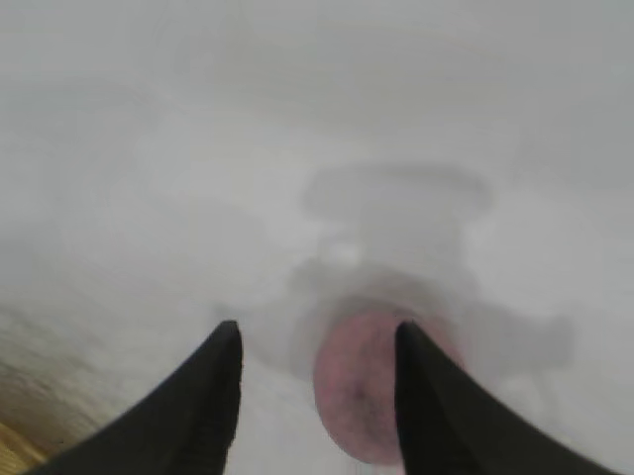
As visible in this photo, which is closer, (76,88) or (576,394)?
(576,394)

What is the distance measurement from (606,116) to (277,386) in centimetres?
19.2

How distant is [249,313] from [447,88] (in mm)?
141

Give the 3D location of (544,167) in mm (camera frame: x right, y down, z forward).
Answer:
(99, -26, 227)

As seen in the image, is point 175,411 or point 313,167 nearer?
point 175,411

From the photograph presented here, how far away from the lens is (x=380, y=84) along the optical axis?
24.0 cm

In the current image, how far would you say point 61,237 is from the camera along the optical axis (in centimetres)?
26.4

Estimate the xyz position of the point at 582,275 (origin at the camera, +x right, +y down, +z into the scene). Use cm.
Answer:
(11.4, 2.1, 22.3)

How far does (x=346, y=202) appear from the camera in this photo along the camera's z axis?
24.1 centimetres

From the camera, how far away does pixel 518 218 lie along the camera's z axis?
228mm

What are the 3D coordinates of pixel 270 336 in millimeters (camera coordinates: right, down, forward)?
(-24, 53, 244)

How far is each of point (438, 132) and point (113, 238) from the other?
16.9cm

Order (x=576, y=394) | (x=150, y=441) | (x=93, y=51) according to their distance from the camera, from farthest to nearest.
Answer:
(x=93, y=51)
(x=576, y=394)
(x=150, y=441)

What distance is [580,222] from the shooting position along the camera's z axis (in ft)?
0.73

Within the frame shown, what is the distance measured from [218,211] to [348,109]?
0.08 meters

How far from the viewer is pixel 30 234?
267mm

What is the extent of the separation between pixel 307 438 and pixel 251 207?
4.45 inches

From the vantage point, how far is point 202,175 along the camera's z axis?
0.828ft

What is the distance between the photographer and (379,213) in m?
0.24

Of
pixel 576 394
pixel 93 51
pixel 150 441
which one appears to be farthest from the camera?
pixel 93 51

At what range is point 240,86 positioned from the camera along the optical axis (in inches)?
9.87

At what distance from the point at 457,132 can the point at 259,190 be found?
97mm

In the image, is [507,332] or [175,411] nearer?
[175,411]
